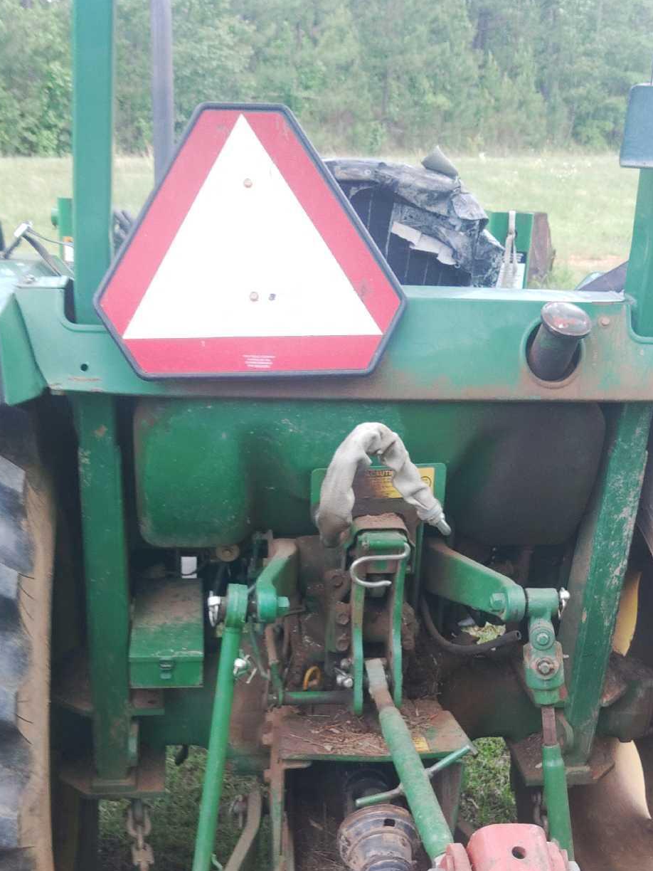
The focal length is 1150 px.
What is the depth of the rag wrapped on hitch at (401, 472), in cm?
178.8
